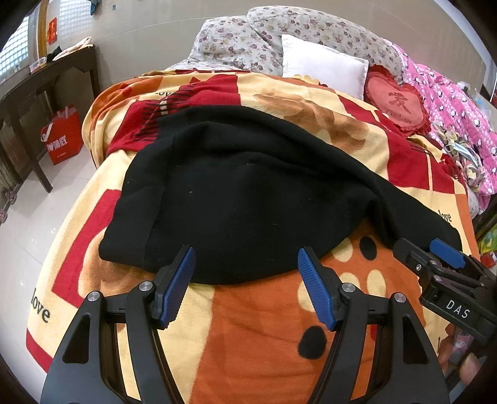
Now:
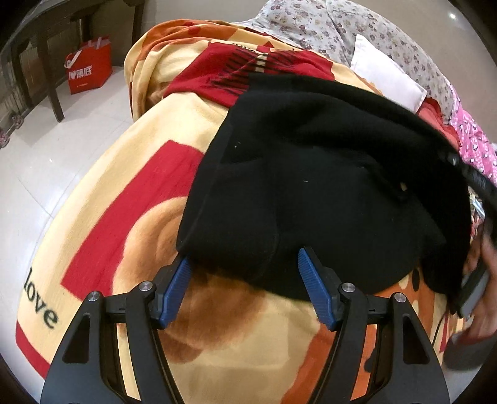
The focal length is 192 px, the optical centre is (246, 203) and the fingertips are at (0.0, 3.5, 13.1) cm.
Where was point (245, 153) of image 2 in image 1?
[137, 186]
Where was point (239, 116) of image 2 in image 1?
[138, 160]
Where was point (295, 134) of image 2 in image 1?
[189, 159]
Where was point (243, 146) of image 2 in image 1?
[136, 181]
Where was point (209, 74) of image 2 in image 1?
[132, 130]
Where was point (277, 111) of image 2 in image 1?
[166, 148]
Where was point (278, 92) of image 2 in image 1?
[177, 129]
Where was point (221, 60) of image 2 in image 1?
[137, 116]
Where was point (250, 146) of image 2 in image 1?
[140, 180]
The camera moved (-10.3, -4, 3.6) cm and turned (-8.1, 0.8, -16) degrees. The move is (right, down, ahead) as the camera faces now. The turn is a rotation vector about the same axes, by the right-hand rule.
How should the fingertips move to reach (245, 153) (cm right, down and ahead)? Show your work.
Same point in image 1: (137, 186)
Lens distortion: too large to triangulate
Estimated depth ≈ 14.0 cm
Right of the camera = (x - centre x) × depth / focal length = (245 - 246) × 14.0 / 192 = -0.1 cm
Down from the camera = (y - centre y) × depth / focal length = (153 - 203) × 14.0 / 192 = -3.6 cm
From the fingertips = (right, down, depth) - fingertips = (-0.1, -3.6, 14.0) - (0.0, 3.5, 13.1) = (-0.1, -7.1, 0.9) cm
Between the fingers? no
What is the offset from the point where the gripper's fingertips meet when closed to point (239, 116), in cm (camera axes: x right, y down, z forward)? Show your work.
Same point in image 1: (138, 160)
Lens distortion: too large to triangulate
Estimated depth ≈ 15.6 cm
Right of the camera ≈ -0.6 cm
Down from the camera ≈ -7.6 cm
From the fingertips = (right, down, depth) - fingertips = (-0.6, -7.6, 15.6) - (0.0, 3.5, 13.1) = (-0.6, -11.1, 2.5) cm
Between the fingers? no
